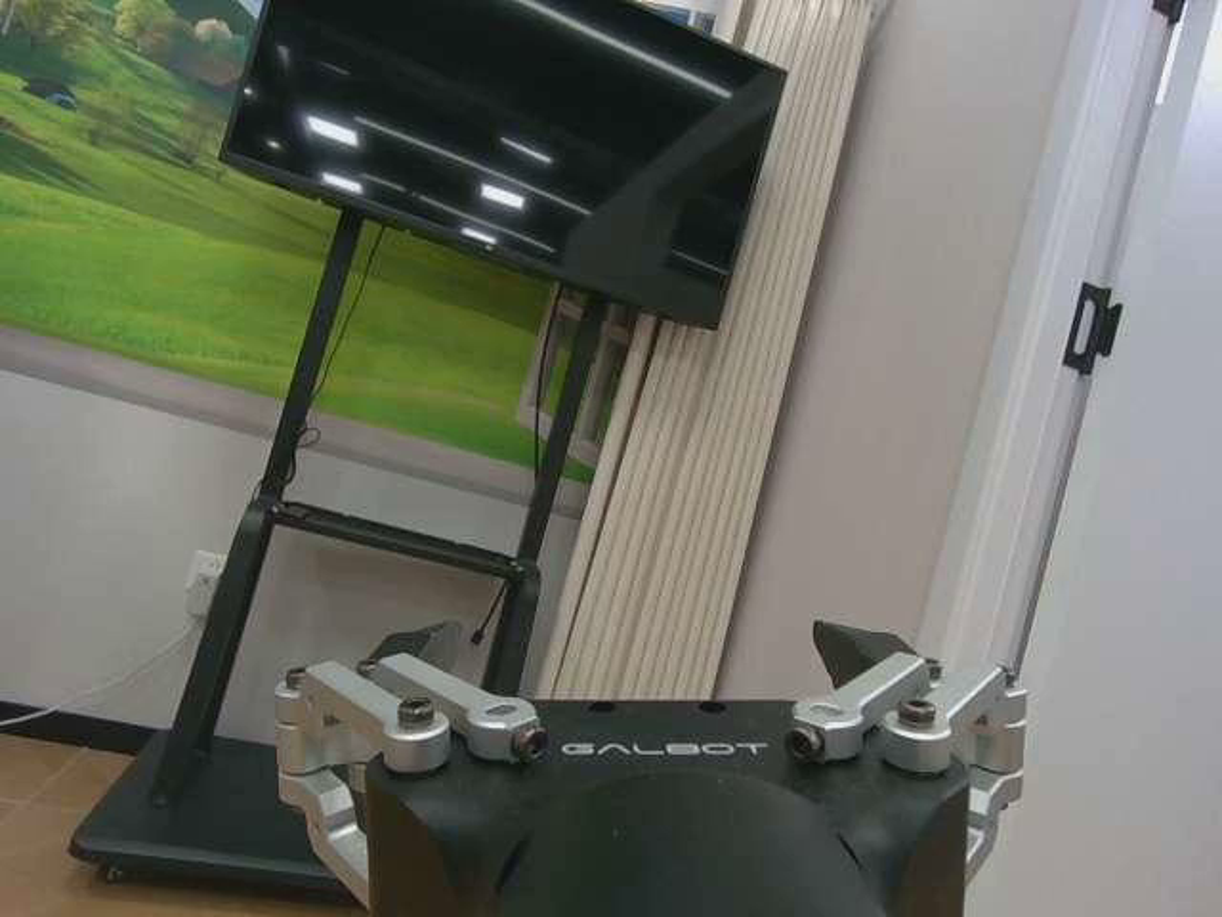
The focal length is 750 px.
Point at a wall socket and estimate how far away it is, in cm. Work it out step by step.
Pixel: (205, 568)
Edges: (190, 616), (211, 553)
Apparent span = sqrt((211 - 190)**2 + (616 - 553)**2) = 66 px
Actual span ~ 13.9 cm
Depth = focal length * actual span / apparent span = 750 * 13.9 / 66 = 158.0 cm
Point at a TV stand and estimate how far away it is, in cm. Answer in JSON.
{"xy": [172, 816], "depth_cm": 122.4}
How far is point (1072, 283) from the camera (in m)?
1.075
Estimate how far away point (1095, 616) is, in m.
0.990
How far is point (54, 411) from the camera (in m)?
1.494
